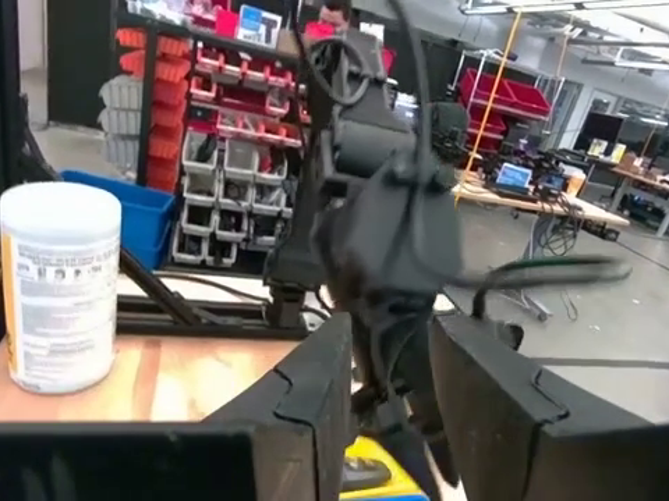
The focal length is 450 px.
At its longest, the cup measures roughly 9.1 inches.
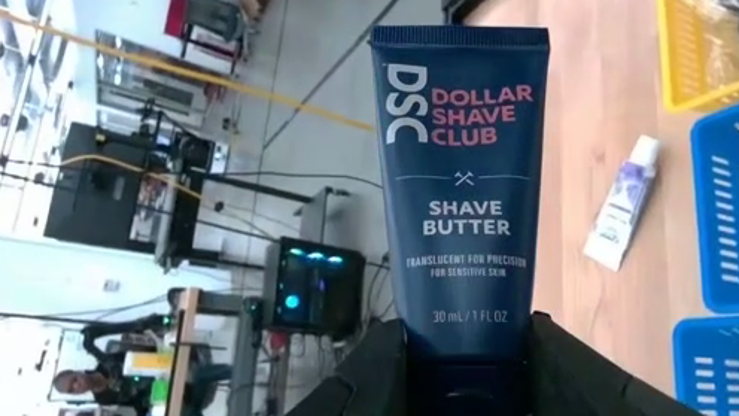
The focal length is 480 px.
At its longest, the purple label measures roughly 4.0 inches.
